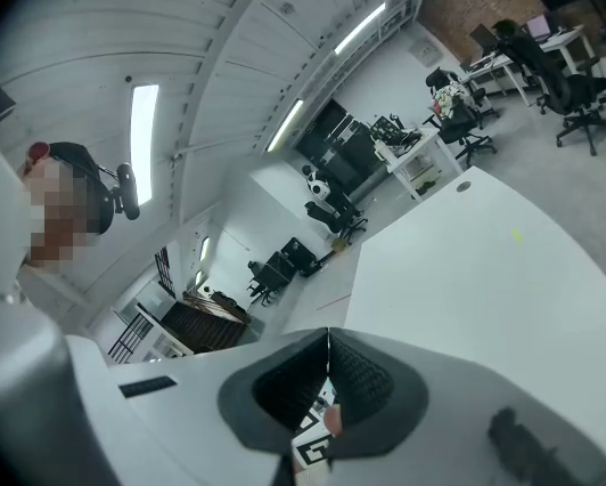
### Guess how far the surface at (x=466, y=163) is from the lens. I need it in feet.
Around 5.2 ft

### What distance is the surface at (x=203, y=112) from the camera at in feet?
Around 5.6 ft

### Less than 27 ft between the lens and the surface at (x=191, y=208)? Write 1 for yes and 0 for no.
1

